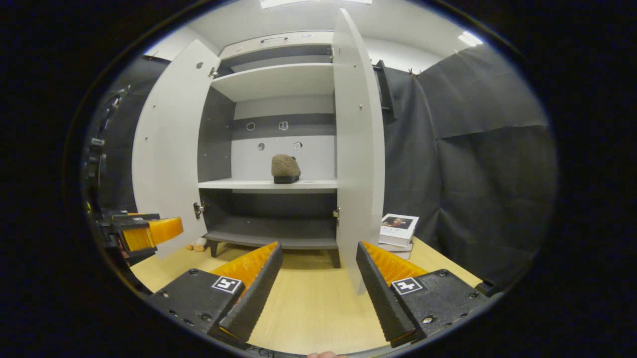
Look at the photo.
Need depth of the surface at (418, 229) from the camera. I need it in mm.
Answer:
around 948mm
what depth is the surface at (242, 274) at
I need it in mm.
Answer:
around 83mm
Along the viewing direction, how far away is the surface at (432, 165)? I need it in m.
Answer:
around 0.86m
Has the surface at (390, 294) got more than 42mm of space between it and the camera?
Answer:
yes
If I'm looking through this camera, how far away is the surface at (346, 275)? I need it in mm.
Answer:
around 425mm
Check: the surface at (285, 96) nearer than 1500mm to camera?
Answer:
yes
